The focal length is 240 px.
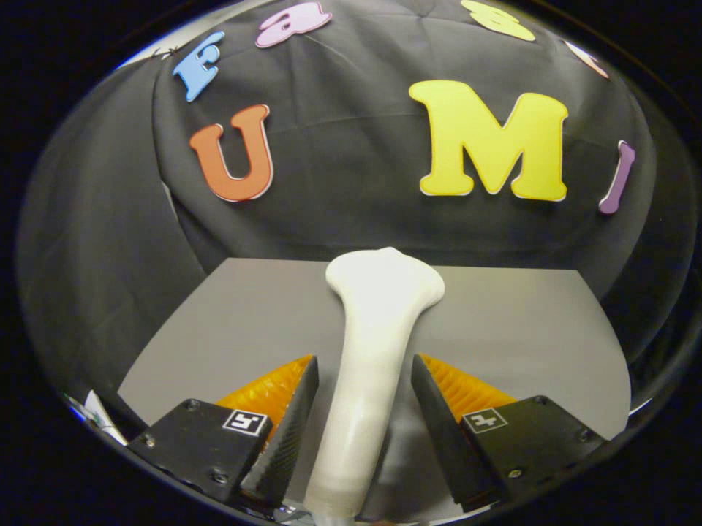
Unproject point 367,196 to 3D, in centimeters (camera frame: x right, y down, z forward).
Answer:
(3.6, -17.2, 51.5)

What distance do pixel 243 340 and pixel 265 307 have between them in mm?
53

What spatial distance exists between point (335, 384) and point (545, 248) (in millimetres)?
639

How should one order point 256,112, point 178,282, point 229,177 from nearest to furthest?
1. point 256,112
2. point 229,177
3. point 178,282

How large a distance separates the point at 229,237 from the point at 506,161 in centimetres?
76.6

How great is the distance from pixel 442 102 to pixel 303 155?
0.33 m

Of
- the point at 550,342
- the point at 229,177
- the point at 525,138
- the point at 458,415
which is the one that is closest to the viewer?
the point at 458,415

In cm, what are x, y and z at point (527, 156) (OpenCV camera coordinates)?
(37.3, -26.9, 34.5)

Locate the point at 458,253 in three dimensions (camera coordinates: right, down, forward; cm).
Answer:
(27.2, -2.8, 55.7)

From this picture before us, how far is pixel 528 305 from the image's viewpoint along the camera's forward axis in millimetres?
189

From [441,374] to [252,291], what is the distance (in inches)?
9.67

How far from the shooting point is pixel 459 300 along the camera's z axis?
0.22m

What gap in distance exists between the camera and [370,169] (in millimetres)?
470

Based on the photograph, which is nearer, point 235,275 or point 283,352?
point 283,352

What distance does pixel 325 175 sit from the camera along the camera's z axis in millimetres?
496

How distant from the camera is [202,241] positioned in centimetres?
68.2

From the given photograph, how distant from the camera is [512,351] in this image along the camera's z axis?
14.7 cm

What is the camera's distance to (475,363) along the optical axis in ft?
0.49

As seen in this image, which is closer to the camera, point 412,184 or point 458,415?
point 458,415

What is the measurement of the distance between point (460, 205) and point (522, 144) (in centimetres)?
23.2

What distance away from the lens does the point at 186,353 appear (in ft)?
0.63

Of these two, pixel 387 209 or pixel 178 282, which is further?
pixel 178 282

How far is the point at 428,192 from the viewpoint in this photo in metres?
0.47
